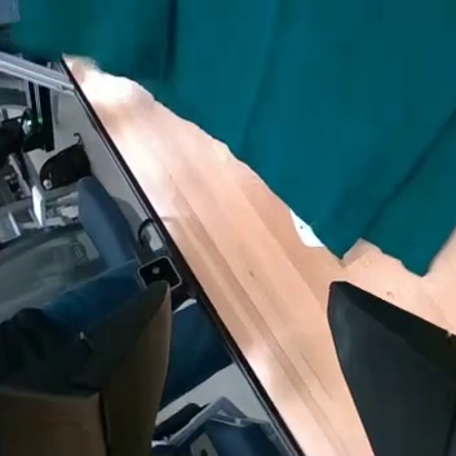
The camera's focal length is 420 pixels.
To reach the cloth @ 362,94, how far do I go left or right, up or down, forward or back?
Right: 2.6 inches, up: 1.8 inches, forward: 5.3 inches.
